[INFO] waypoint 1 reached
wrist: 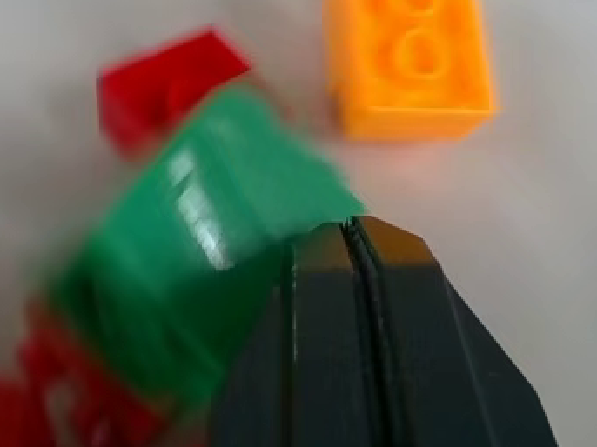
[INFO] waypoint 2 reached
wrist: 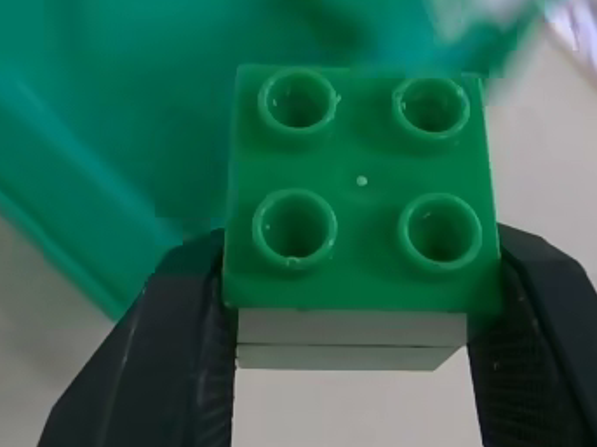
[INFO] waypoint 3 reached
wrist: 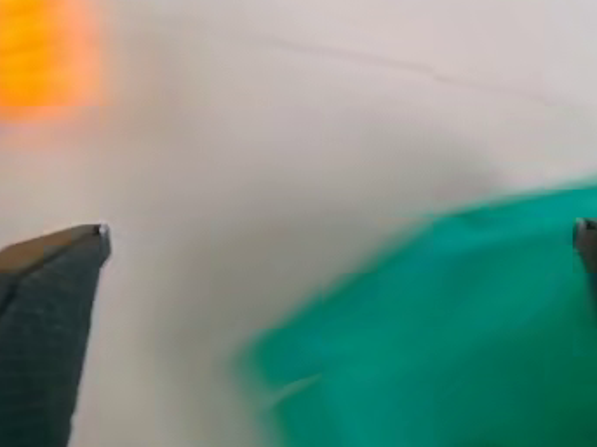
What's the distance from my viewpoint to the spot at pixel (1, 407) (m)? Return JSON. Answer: {"value_m": 0.068}
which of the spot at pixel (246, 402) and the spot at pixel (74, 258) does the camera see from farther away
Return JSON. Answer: {"value": "spot at pixel (246, 402)"}
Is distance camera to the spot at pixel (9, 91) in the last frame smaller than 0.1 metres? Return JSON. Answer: {"value": false}
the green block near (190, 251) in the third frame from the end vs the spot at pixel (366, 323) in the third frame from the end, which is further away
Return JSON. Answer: {"value": "green block near (190, 251) in the third frame from the end"}
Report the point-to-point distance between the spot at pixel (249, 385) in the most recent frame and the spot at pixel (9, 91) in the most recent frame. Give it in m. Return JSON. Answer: {"value_m": 0.132}
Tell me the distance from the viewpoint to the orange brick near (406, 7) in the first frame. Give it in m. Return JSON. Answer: {"value_m": 0.148}
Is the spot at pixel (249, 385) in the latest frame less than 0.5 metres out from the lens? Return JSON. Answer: {"value": true}
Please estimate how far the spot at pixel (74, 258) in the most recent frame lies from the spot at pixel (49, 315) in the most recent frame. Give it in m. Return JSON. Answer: {"value_m": 0.011}
